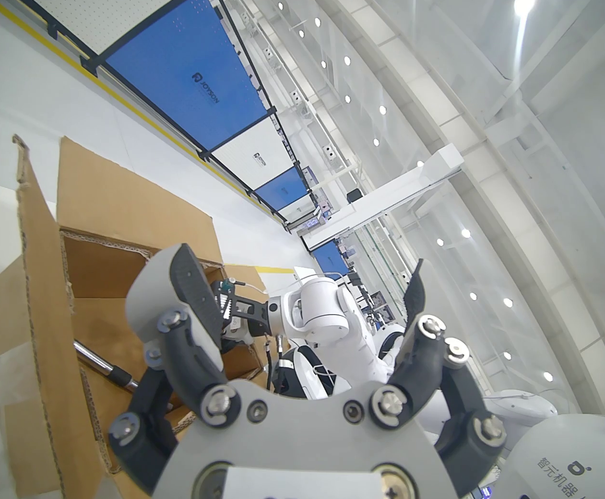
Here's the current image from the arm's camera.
Question: What is the distance between the camera and the tube located at <97, 361>?
(A) 2.66 metres
(B) 0.65 metres
(C) 1.31 metres
(D) 0.32 metres
Answer: D

Question: How far does the camera sit from the spot at pixel <326, 227>?
(A) 6.28 metres
(B) 3.07 metres
Answer: A

Question: Less than 2 metres between the lens and the spot at pixel <504, 44>?
(A) Yes
(B) No
Answer: B

Question: The spot at pixel <469, 137> is how far from the tube located at <97, 361>?
(A) 3.58 metres
(B) 6.34 metres
Answer: B

Question: Identify the one closer to the camera: the spot at pixel <496, 113> or the box located at <114, 199>.
(A) the spot at pixel <496, 113>
(B) the box located at <114, 199>
Answer: B

